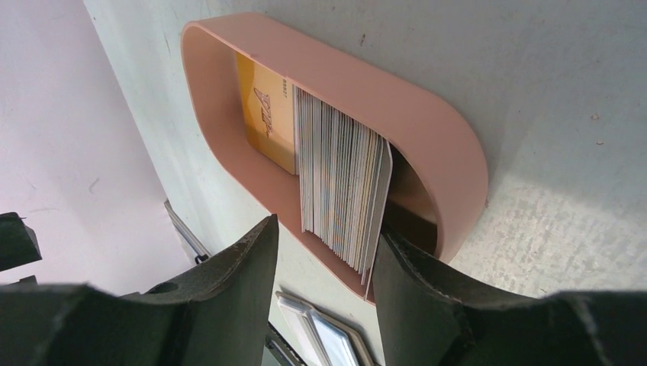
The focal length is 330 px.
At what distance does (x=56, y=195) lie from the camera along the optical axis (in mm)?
646

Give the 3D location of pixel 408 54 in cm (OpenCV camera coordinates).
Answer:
(3.4, -5.3, 13.5)

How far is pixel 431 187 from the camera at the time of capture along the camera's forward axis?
0.101m

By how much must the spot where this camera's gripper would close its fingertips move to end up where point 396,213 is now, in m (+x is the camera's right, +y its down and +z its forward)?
(0.037, -0.001, 0.016)

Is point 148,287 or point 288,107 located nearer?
point 288,107

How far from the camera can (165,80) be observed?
0.386 meters

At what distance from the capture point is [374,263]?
0.136 metres

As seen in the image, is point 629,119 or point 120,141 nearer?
point 629,119

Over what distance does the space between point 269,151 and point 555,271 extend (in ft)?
0.572

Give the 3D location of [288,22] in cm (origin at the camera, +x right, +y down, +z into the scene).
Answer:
(-2.1, -8.9, 18.1)

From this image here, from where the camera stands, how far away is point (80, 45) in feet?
1.861

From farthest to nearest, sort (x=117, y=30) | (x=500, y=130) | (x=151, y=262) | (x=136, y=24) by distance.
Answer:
(x=151, y=262), (x=117, y=30), (x=136, y=24), (x=500, y=130)

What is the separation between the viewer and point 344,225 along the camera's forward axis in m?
0.159

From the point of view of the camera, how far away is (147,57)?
40.1 cm

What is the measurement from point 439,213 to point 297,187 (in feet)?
0.414

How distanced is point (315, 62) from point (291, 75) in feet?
0.055

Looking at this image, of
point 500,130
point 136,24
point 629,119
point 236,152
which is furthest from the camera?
point 136,24

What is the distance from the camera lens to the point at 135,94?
1.772 feet

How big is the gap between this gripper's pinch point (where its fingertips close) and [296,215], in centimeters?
5.5

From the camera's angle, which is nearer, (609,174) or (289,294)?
(609,174)

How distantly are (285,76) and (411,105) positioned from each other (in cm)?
5.0

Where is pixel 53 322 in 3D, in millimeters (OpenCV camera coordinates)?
(-26, 13, 31)

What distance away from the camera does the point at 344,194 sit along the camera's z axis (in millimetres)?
150

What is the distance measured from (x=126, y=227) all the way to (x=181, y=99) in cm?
54.8

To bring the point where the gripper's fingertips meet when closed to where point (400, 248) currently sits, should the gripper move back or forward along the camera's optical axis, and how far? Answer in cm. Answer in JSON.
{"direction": "back", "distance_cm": 4.9}

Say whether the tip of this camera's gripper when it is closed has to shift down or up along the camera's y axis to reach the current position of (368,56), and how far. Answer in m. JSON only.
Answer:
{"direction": "up", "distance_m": 0.075}

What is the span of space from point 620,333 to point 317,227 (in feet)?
0.510
